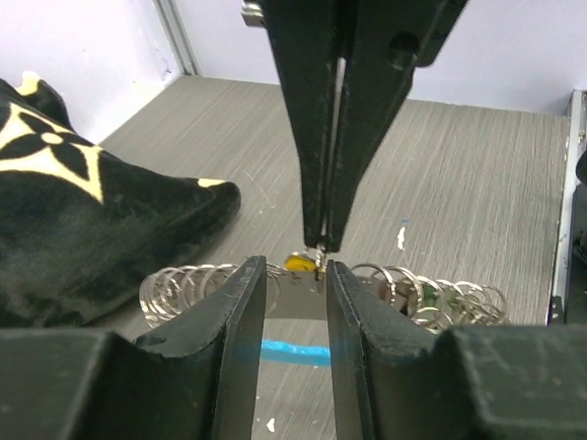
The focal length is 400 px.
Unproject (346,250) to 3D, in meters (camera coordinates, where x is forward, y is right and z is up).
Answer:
(0.448, 0.060, -0.035)

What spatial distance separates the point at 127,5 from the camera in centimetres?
72.5

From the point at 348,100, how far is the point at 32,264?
34.8 centimetres

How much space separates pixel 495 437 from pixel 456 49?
67.7cm

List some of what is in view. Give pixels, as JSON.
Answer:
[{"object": "light-blue strip", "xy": [295, 354]}]

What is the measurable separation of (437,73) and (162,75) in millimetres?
546

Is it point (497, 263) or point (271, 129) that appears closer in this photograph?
point (497, 263)

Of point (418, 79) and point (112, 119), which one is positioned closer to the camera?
point (418, 79)

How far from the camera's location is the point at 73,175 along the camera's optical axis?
1.213 feet

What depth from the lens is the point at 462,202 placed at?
0.466 metres

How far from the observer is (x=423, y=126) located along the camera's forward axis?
1.896 ft

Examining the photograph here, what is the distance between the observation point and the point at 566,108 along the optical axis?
59.3cm

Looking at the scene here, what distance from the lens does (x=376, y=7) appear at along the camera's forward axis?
0.306ft

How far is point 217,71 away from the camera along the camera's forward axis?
2.798 feet

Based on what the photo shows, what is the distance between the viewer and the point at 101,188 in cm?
37.9

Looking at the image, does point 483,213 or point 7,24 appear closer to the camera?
point 483,213

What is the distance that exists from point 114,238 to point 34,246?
0.066 m

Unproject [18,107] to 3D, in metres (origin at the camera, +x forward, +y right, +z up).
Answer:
(0.425, -0.293, 0.120)
